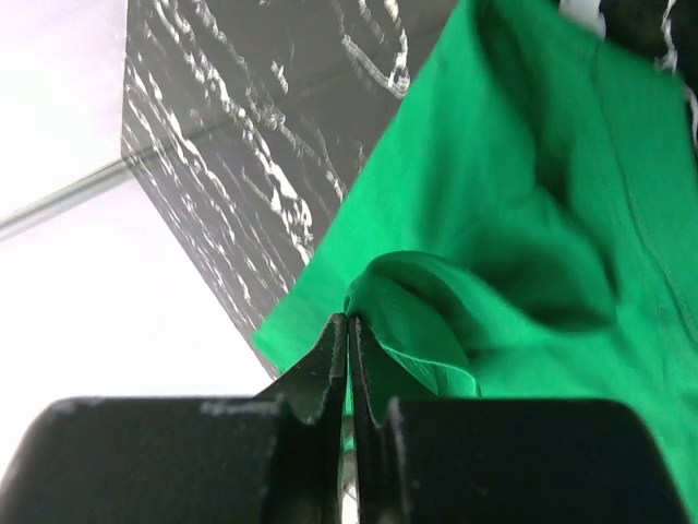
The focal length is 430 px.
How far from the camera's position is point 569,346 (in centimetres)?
17.2

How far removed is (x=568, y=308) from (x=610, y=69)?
84 mm

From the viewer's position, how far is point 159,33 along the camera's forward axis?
1.053 feet

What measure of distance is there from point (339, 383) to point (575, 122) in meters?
0.10

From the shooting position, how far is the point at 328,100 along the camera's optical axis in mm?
212

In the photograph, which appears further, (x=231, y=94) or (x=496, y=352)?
(x=231, y=94)

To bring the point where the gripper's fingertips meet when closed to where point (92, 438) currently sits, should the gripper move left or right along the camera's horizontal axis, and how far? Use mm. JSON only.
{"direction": "left", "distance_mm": 18}

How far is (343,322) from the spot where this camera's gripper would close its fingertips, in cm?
1.6

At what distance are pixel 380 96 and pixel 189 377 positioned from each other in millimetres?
748

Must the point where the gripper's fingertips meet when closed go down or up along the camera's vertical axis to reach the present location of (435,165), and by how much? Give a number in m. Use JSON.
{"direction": "up", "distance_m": 0.057}

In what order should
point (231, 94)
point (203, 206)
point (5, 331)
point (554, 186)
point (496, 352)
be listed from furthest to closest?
point (5, 331), point (203, 206), point (231, 94), point (496, 352), point (554, 186)

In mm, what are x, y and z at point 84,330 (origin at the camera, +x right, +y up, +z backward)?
(-460, -109, -723)

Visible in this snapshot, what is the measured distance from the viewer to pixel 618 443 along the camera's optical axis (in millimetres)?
32

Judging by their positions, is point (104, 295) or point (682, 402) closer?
point (682, 402)

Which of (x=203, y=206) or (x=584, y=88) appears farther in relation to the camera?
(x=203, y=206)

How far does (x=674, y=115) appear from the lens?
104 millimetres

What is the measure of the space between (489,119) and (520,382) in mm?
125

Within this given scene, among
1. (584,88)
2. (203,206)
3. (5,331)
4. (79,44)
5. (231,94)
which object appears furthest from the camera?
(5,331)

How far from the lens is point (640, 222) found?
124 millimetres

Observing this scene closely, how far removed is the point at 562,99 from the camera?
120 mm

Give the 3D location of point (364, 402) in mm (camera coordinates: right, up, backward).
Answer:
(2, -24, -76)

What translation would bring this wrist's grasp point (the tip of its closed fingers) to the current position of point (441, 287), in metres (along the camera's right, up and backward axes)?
(0.036, 0.011, -0.020)

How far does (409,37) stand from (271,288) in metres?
0.36

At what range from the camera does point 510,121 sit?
0.418 ft

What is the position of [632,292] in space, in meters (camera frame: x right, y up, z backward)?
(0.092, -0.008, -0.140)

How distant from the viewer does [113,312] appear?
74.4 cm
